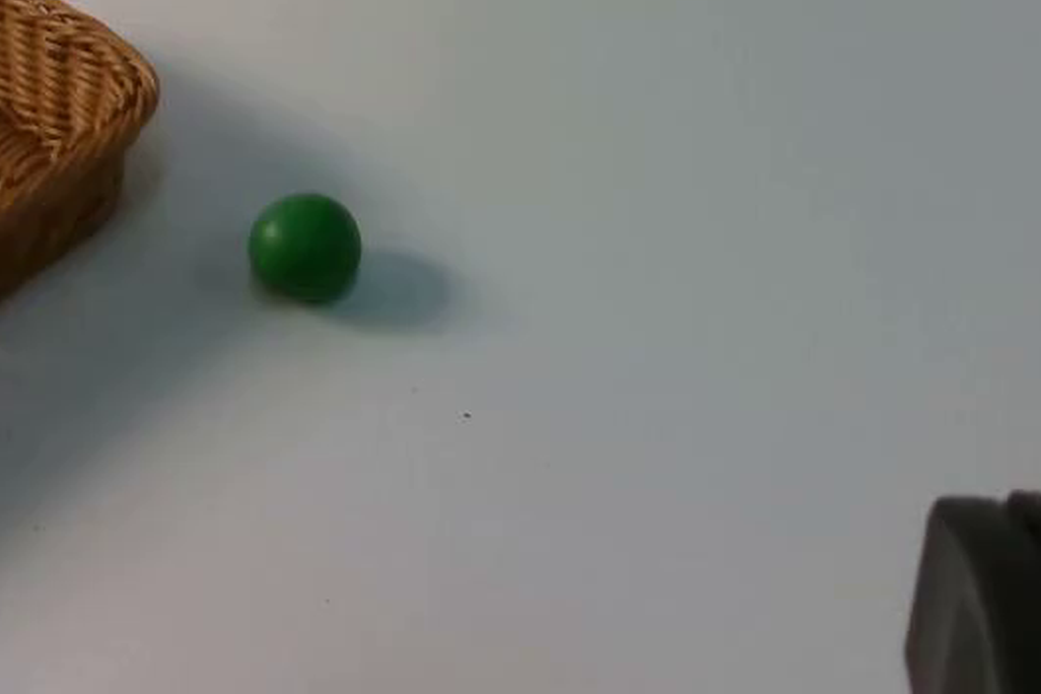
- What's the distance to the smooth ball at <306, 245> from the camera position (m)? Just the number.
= 0.477
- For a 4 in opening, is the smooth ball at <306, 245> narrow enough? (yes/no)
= yes
